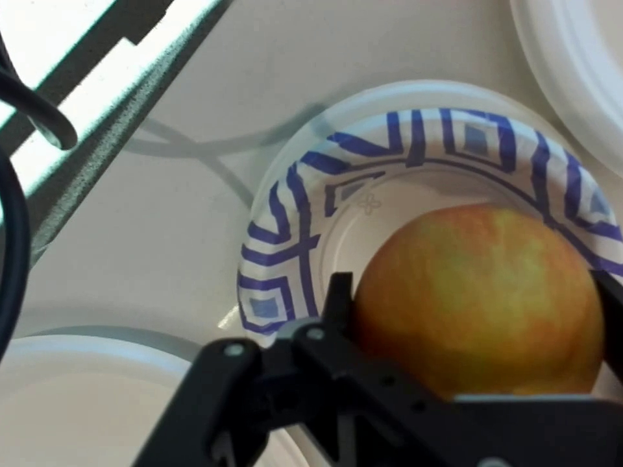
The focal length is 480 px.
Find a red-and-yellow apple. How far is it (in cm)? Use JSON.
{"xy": [482, 305], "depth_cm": 12.0}
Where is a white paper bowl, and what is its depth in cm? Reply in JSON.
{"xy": [287, 253], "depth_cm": 19.5}
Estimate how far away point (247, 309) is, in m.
0.198
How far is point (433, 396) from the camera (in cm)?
8.9
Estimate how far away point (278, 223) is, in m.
0.182
